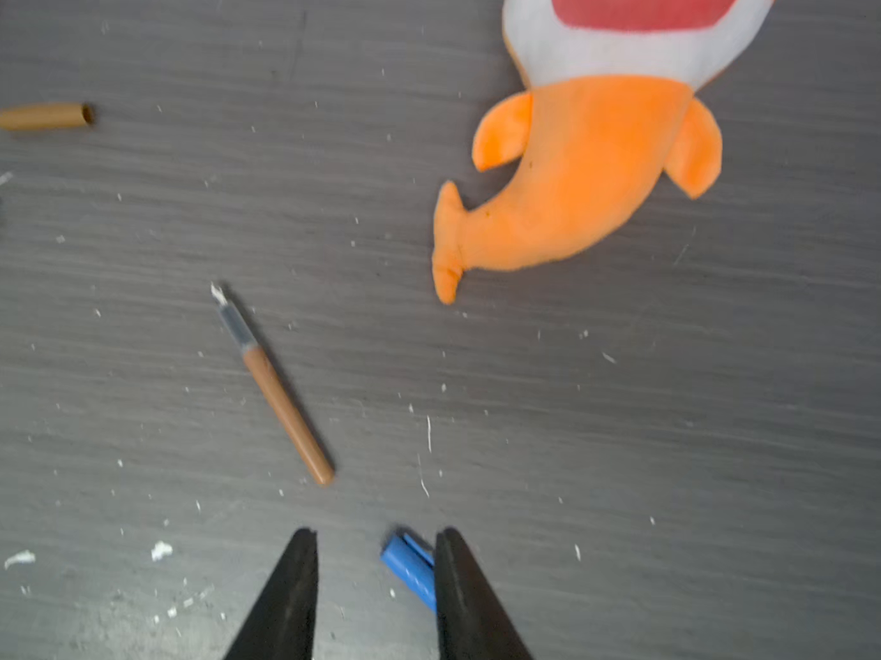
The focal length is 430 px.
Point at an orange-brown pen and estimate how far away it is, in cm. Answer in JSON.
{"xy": [278, 391], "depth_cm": 23.6}
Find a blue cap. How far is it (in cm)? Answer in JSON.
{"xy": [406, 563], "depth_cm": 21.4}
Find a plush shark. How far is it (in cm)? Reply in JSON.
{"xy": [608, 116], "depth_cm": 20.4}
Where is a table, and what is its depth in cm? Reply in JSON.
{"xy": [788, 448], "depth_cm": 23.1}
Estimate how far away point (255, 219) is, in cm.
26.9
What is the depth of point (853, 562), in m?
0.219
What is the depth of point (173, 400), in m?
0.245
